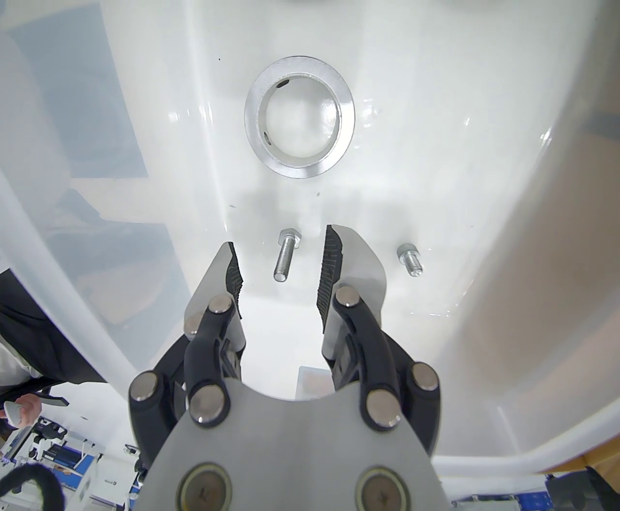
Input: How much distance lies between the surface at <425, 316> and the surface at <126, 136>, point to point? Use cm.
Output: Close to 23.6 cm.
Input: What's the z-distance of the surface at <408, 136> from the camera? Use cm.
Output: That's 11.2 cm.
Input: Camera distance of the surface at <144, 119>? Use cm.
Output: Depth: 12.4 cm.
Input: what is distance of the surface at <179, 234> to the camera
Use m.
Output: Looks like 0.165 m.
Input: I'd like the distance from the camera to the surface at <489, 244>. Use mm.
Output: About 137 mm.
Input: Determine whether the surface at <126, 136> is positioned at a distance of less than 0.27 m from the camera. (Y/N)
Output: Y
